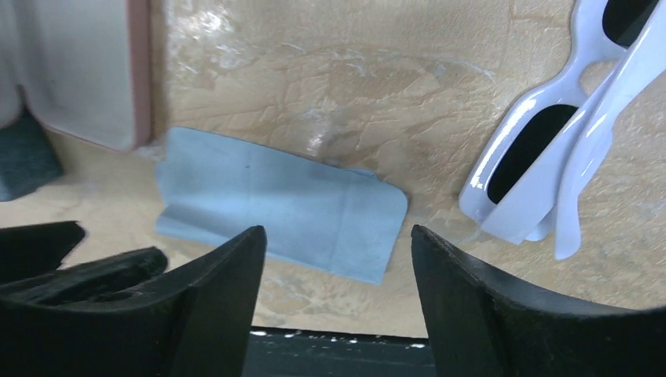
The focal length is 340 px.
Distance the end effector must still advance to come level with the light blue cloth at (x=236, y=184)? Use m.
0.056 meters

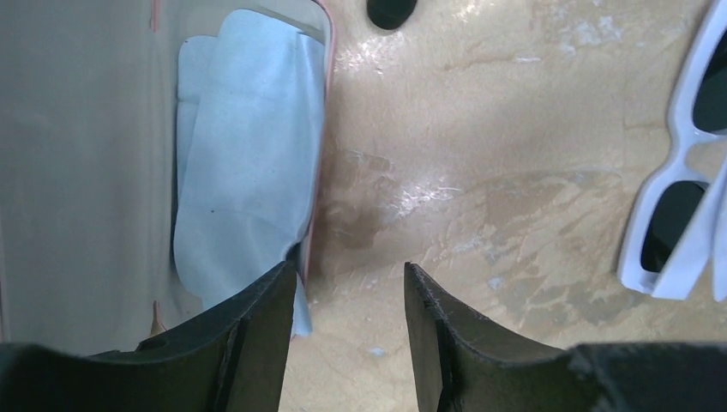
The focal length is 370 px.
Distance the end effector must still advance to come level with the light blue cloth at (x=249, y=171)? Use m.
0.040 meters

